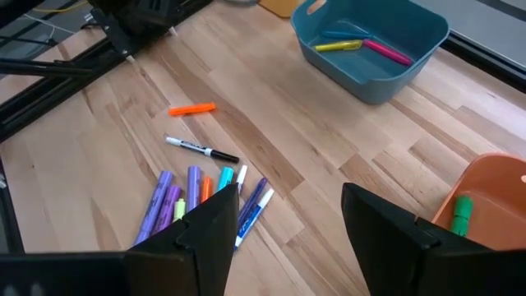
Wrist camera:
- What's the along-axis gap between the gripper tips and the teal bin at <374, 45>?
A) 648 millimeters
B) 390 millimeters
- B) 390 millimeters
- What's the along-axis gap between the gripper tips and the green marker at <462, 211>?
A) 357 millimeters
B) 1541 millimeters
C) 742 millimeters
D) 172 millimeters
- D) 172 millimeters
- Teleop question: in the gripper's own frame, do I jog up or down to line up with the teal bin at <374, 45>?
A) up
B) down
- A) up
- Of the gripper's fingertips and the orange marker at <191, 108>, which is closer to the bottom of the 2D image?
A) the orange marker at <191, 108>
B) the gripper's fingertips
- B) the gripper's fingertips
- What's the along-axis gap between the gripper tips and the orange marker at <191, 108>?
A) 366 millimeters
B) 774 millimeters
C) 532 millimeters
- A) 366 millimeters
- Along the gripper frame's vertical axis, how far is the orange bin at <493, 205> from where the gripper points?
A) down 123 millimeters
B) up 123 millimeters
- A) down 123 millimeters
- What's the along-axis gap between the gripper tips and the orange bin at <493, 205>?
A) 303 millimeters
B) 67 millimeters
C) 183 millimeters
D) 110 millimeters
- C) 183 millimeters
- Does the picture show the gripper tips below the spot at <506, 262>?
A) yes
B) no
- B) no
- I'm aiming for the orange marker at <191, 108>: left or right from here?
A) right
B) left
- B) left
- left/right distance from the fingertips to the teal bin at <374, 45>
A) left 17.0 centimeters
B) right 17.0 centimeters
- B) right 17.0 centimeters
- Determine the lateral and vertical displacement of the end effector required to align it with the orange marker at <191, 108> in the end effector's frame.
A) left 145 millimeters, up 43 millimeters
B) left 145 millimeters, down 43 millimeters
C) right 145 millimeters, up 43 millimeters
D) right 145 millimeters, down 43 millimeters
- B) left 145 millimeters, down 43 millimeters
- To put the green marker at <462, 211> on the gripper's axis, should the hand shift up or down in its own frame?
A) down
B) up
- A) down
